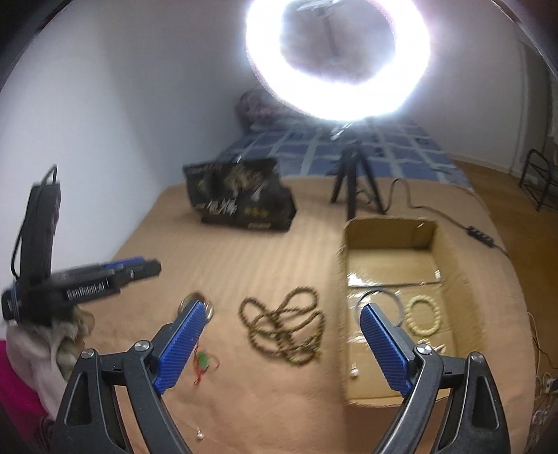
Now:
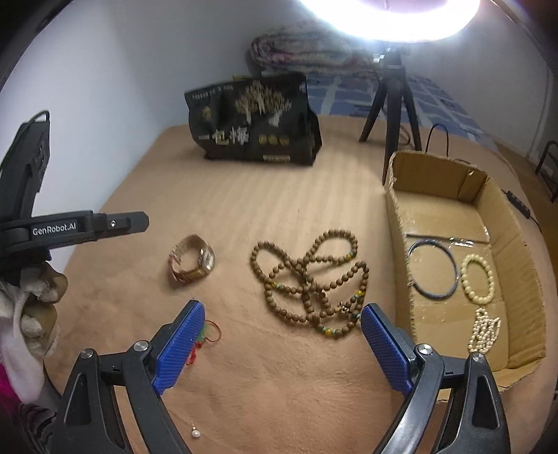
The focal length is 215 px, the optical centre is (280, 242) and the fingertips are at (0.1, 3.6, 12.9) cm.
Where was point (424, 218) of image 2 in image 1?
[376, 270]
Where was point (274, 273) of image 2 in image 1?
[256, 320]
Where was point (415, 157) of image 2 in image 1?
[366, 221]
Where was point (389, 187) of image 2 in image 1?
[337, 254]
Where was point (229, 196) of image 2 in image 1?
[222, 258]
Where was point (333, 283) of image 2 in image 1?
[298, 326]
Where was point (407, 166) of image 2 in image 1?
[361, 229]
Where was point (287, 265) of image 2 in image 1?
[265, 314]
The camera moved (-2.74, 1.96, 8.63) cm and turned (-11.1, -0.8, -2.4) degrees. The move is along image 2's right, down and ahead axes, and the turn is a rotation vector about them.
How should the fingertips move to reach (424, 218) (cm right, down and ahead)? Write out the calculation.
Same point in image 1: (376, 270)
Lens distortion: too large to triangulate
Depth by eye ≈ 22.4 cm
Right of the camera ≈ 18.0 cm
Down from the camera ≈ -3.0 cm
From the fingertips = (right, down, depth) - fingertips = (18.0, -3.0, 22.4) - (0.1, 3.6, 12.9) = (17.9, -6.6, 9.5) cm
If I closed now, would that point be between the fingertips? no
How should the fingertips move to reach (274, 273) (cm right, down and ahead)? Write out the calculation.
Same point in image 1: (256, 320)
Lens distortion: too large to triangulate
Depth by eye ≈ 21.3 cm
Right of the camera = (x - centre x) · depth / focal length = (274 - 280) · 21.3 / 215 = -0.6 cm
Down from the camera = (y - centre y) · depth / focal length = (273 - 242) · 21.3 / 215 = 3.1 cm
From the fingertips = (right, down, depth) - fingertips = (-0.6, 3.1, 21.3) - (0.1, 3.6, 12.9) = (-0.7, -0.5, 8.4) cm
If I closed now, would that point be between the fingertips? no
